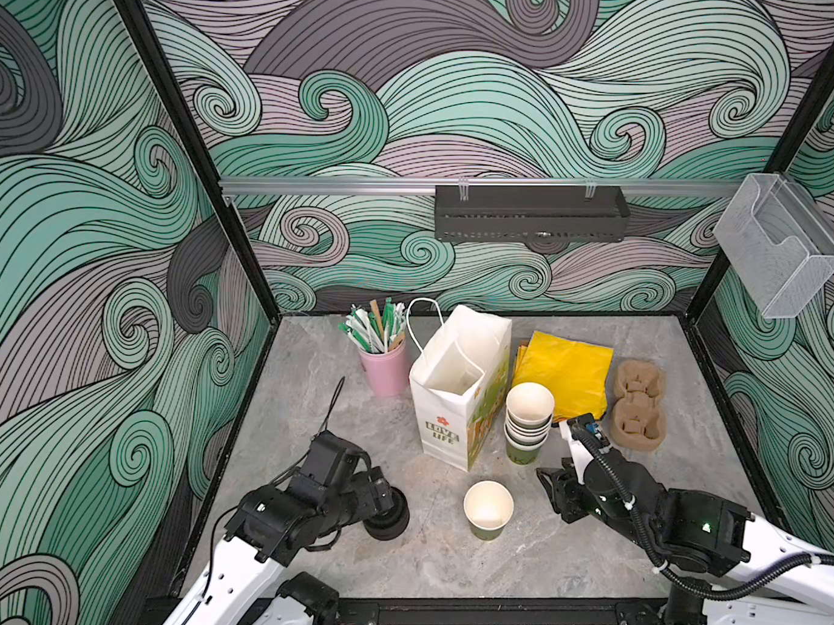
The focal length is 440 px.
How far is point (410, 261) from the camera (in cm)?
114.9
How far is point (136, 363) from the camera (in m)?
0.76
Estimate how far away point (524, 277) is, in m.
1.19
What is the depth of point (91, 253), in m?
0.67
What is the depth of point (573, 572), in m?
0.81
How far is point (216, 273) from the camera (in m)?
1.01
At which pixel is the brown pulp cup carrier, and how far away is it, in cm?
(638, 423), 97.2 cm
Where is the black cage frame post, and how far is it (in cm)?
(137, 15), 72.7 cm
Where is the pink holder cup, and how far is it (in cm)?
(387, 374), 101.9 cm
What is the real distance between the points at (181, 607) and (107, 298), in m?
0.51
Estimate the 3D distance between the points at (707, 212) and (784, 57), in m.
0.32
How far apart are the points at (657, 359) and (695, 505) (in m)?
0.69
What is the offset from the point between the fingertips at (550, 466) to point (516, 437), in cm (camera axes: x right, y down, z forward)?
-4.1, -2.2, 12.1
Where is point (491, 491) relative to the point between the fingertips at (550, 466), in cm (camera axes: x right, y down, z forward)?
-9.1, 6.7, 8.2
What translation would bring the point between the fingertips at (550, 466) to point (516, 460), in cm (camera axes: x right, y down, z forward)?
-3.0, 4.3, 20.5
